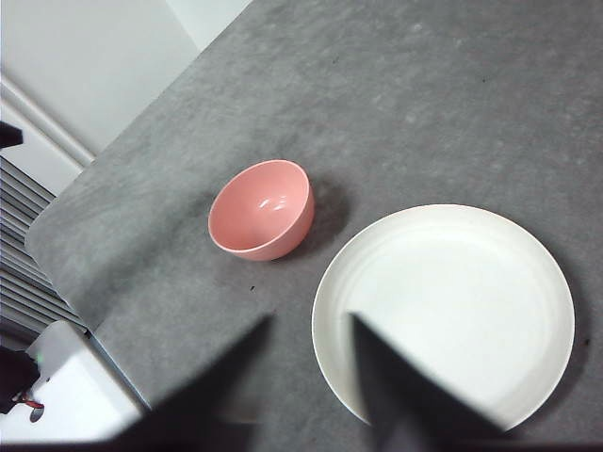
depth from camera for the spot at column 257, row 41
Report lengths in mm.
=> 783 mm.
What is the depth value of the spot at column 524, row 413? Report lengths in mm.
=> 283 mm.
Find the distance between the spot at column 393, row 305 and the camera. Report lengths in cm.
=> 37.5 cm.
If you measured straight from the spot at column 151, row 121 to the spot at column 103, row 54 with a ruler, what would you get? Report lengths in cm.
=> 55.0 cm.
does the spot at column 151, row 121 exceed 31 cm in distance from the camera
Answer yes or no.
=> Yes.
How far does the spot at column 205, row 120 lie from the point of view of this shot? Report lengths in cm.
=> 70.1 cm.
